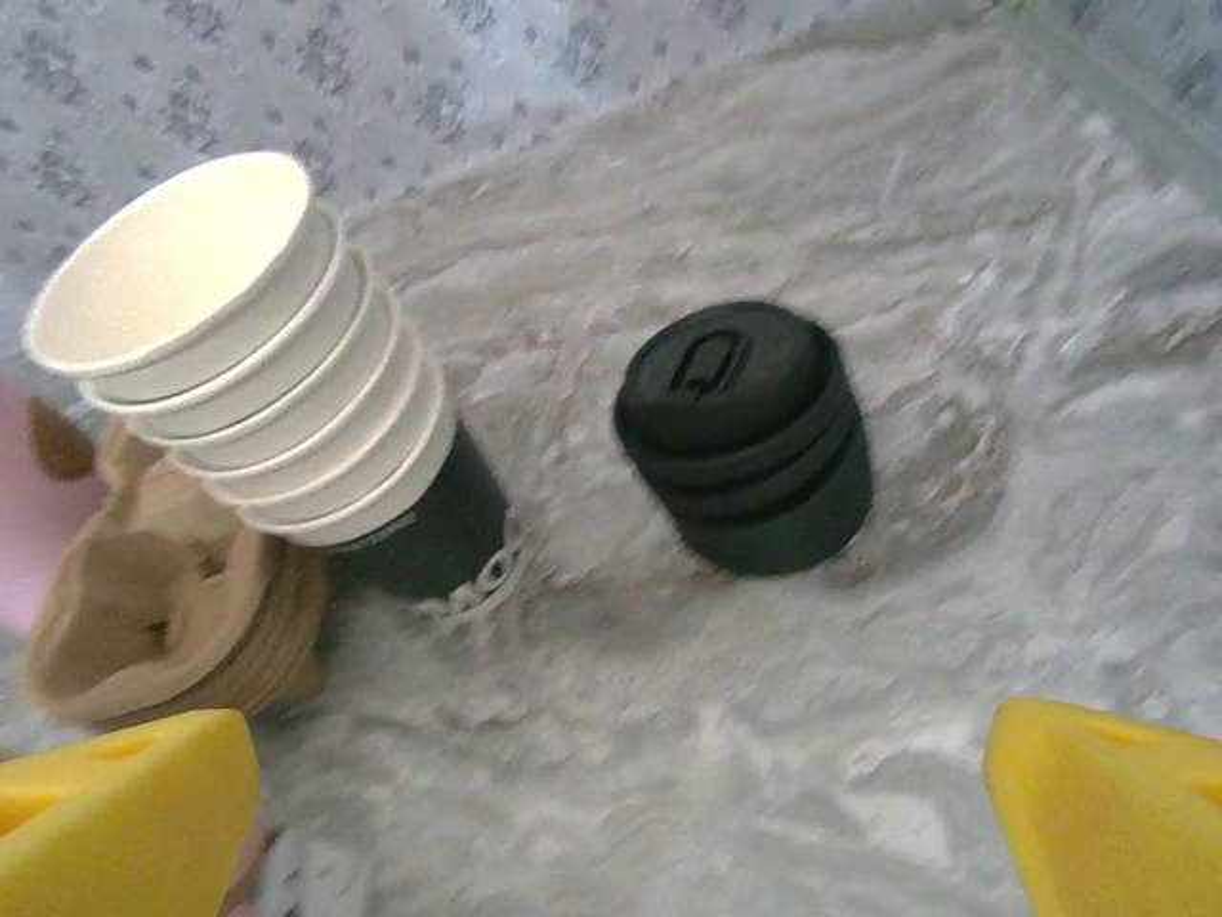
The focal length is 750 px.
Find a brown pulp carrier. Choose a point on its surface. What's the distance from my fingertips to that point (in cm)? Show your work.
Where the fingertips would meet: pixel (622, 741), depth ~ 9.3 cm
Brown pulp carrier: pixel (163, 593), depth ~ 33.9 cm
Forward = object depth - fingertip depth = 33.9 - 9.3 = 24.6 cm
Right of the fingertips ~ -20.8 cm
Down from the fingertips ~ 2.6 cm
Total distance = sqrt(forward**2 + right**2 + down**2) = sqrt(24.6**2 + (-20.8)**2 + 2.6**2) = 32.3 cm
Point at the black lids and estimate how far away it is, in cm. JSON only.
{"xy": [745, 436], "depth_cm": 24.9}
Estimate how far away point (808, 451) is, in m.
0.255
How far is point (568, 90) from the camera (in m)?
0.576
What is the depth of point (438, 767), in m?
0.300
